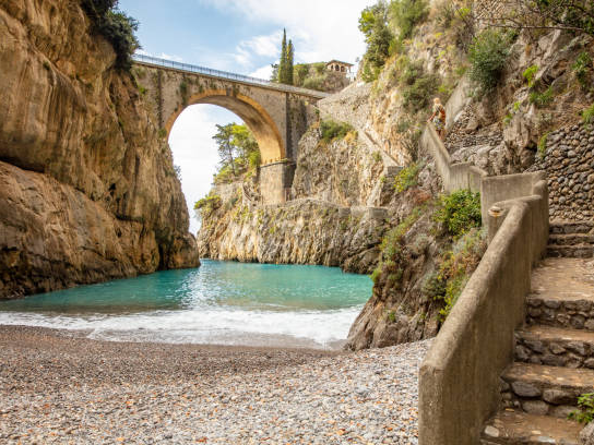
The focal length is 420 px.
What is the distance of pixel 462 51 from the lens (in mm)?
23490

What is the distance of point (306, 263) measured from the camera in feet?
122

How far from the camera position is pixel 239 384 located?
17.6 feet

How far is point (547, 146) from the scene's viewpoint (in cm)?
955

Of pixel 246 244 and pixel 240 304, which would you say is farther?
pixel 246 244

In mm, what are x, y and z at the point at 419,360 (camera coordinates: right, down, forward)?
(1577, 1770, 5386)

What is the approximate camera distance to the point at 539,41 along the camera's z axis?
12272mm

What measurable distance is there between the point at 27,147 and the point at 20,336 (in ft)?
33.4

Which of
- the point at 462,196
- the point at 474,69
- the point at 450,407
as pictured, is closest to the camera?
the point at 450,407

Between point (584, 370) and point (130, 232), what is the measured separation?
26071mm

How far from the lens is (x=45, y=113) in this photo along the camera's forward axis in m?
17.1

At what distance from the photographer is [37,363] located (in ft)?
22.2

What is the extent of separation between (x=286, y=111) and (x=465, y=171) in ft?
129

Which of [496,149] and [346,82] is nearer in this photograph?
[496,149]

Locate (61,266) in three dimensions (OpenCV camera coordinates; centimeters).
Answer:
(-1023, 192, 1865)

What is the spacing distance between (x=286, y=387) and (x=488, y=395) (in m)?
2.48

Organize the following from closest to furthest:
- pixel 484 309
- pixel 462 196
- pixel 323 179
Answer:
1. pixel 484 309
2. pixel 462 196
3. pixel 323 179

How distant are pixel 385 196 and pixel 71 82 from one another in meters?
20.1

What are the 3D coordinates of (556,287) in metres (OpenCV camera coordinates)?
(3.06, 0.77, 4.92)

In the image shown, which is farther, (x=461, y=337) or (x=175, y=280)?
(x=175, y=280)

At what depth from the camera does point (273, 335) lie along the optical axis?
10618mm

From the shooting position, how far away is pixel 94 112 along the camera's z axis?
21607 millimetres

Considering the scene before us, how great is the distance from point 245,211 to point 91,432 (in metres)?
45.3
